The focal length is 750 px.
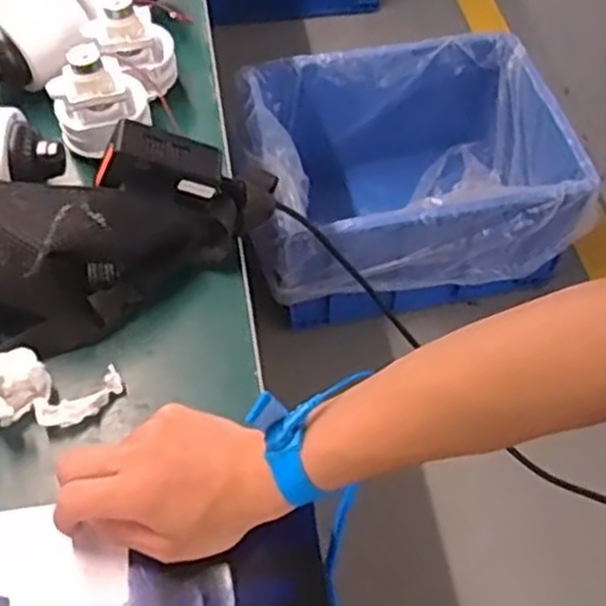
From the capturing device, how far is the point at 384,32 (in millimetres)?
1885

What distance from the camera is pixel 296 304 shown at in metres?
1.33

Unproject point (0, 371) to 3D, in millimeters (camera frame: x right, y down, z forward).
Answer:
(-187, 41, 476)

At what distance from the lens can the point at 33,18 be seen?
0.60 m

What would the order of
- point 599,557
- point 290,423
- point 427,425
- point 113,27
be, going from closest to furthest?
1. point 427,425
2. point 290,423
3. point 113,27
4. point 599,557

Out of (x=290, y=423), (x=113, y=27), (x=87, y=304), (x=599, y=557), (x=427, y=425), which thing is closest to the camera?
(x=427, y=425)

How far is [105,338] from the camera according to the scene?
53.3 centimetres

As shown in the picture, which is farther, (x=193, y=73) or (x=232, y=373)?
(x=193, y=73)

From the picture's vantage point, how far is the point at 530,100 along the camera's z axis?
133.1 centimetres

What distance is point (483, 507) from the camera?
1149mm

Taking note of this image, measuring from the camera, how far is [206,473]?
0.43m

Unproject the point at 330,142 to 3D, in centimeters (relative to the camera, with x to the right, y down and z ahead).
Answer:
(5.8, -33.3, 151.8)

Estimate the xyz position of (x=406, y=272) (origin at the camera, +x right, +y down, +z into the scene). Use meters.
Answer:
(0.178, -0.056, 1.280)

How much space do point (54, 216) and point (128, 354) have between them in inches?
4.19

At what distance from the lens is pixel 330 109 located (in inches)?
57.50

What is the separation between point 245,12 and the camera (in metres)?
1.73

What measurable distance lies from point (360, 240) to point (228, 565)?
80.2cm

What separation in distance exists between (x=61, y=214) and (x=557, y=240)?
3.265ft

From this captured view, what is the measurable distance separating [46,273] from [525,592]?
924 mm

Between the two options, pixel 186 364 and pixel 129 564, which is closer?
pixel 129 564

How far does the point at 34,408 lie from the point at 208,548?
144 millimetres

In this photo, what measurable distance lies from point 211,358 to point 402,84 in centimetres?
101.8
